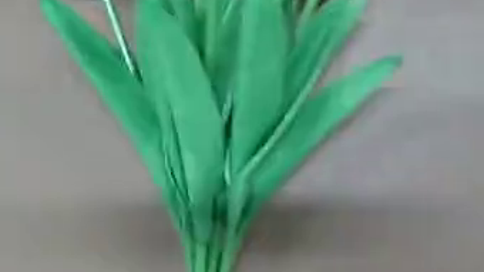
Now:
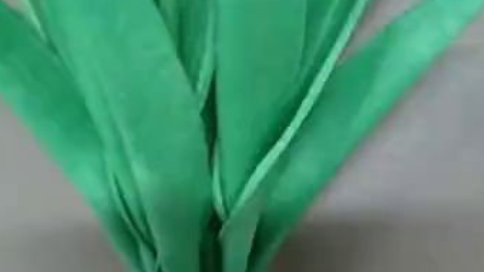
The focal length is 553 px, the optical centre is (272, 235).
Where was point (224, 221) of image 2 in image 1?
[230, 200]
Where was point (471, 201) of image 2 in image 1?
[391, 194]
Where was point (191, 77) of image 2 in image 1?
[217, 118]
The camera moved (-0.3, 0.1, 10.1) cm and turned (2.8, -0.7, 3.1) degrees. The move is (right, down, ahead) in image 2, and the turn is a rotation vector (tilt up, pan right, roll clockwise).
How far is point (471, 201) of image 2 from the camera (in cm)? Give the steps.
In image 1: (391, 194)
Lens distortion: small
With the camera's turn undone = (391, 194) rotated by (-2.8, 0.7, -3.1) degrees = (396, 214)
Disparity in x = 396 − 471 = -75 px
Pixels from centre = 396 − 272 = 124 px
Depth = (focal length × move right − pixels from centre × move ahead) ÷ disparity = (553 × (-0.3) − 124 × 10.1) ÷ (-75) = (-165.9 − 1252.4) ÷ (-75) = -1418.3 ÷ (-75) = 18.9 cm
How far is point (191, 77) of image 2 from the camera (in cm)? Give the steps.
In image 1: (217, 118)
Lens distortion: small
With the camera's turn undone = (217, 118) rotated by (-2.8, 0.7, -3.1) degrees = (219, 149)
Disparity in y = 149 − 77 = 72 px
Pixels from centre = 149 − 235 = -86 px
Depth = (focal length × move down − pixels from centre × move ahead) ÷ disparity = (553 × 0.1 − (-86) × 10.1) ÷ 72 = (55.3 − (-868.6)) ÷ 72 = 923.9 ÷ 72 = 12.8 cm
